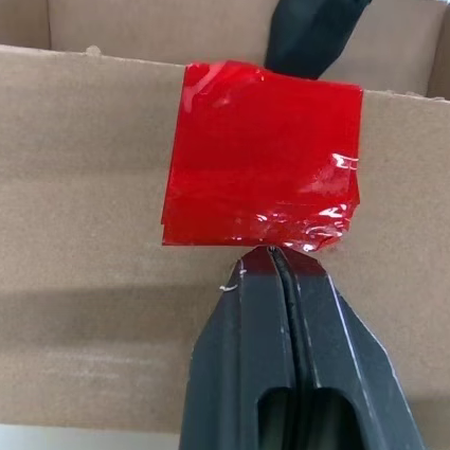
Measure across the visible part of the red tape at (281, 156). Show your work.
Actual size ≈ 4.6 cm
Edge pixels: (172, 152), (358, 160)
Size in pixels = sqrt((358 - 172)^2 + (160 - 152)^2) = 186 px
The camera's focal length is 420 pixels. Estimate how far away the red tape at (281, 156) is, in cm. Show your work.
Distance = focal length * actual size / size in pixels = 420 * 4.6 / 186 = 10.4 cm
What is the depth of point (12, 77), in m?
0.100
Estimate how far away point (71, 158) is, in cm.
10.1
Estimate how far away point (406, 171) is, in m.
0.106
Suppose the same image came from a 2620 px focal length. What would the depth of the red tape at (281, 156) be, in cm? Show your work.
Distance = focal length * actual size / size in pixels = 2620 * 4.6 / 186 = 64.8 cm
